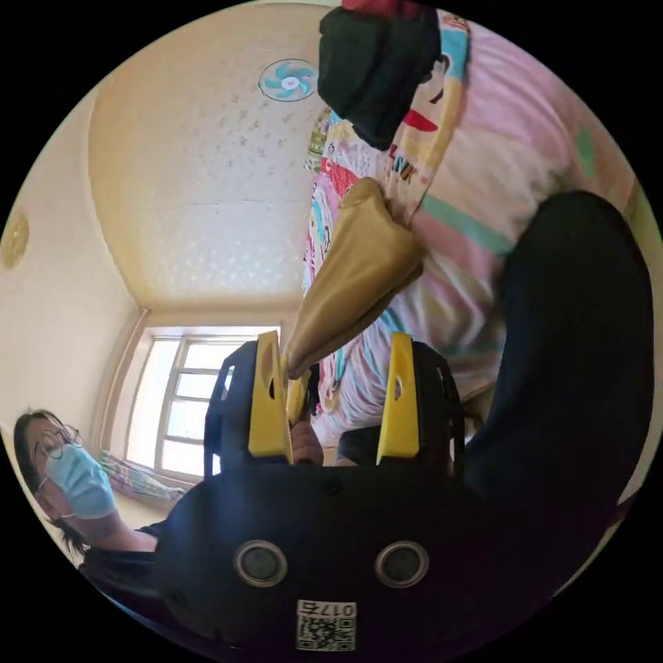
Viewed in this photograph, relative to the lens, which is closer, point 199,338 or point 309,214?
point 309,214

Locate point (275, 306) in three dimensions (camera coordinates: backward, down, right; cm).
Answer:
(-228.6, -39.5, -68.4)

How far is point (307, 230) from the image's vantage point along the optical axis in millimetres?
1520

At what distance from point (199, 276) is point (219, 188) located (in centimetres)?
100.7

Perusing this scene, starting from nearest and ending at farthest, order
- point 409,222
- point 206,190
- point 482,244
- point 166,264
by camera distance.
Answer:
point 482,244
point 409,222
point 206,190
point 166,264

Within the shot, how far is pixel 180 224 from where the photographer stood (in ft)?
4.056

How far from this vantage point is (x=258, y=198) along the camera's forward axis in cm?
123.1

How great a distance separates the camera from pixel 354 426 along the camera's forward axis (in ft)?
1.474

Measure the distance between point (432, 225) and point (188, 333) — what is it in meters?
2.743

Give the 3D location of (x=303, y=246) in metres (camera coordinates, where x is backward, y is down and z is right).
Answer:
(-1.656, -0.840, -0.262)

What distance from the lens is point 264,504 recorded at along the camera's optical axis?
0.128 ft

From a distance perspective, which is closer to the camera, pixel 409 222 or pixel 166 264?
pixel 409 222

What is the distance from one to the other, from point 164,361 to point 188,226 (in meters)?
1.619

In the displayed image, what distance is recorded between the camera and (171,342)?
204.0cm

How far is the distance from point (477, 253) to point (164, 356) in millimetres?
2885

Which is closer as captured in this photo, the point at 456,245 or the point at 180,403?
the point at 456,245

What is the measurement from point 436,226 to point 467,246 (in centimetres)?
3.5

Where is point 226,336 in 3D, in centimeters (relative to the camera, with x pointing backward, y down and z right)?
(-222.1, -2.6, -132.5)

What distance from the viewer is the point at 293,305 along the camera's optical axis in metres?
2.296

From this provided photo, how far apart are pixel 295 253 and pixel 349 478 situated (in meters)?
1.896

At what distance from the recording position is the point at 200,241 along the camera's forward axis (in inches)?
56.23

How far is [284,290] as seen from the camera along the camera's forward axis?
2088 mm

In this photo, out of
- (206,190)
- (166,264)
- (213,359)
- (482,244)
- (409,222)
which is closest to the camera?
(482,244)
